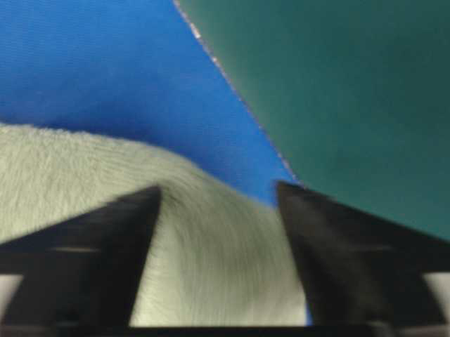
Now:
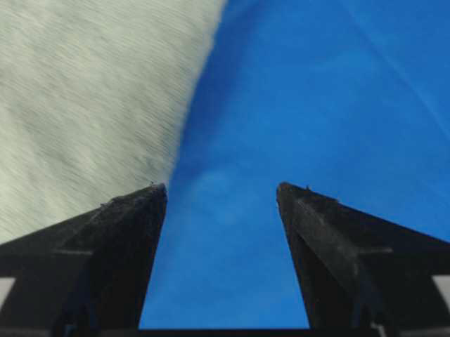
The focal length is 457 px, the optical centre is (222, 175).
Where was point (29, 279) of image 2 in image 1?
on the gripper
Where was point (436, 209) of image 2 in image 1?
out of view
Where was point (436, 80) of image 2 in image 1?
out of view
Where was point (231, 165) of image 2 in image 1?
out of view
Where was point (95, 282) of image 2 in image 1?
on the gripper
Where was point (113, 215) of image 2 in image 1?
on the gripper
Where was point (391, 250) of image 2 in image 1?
on the gripper
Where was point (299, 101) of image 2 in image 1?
out of view
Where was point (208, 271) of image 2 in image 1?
out of view
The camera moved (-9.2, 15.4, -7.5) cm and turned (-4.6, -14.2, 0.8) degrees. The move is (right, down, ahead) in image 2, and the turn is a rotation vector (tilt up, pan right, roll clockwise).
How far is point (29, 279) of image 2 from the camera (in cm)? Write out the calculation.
In image 1: it moves with the camera, so can't triangulate
Estimated depth ~ 8.0 cm
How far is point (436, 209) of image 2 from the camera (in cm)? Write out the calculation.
In image 1: out of view, so can't triangulate
Estimated depth ~ 31.0 cm
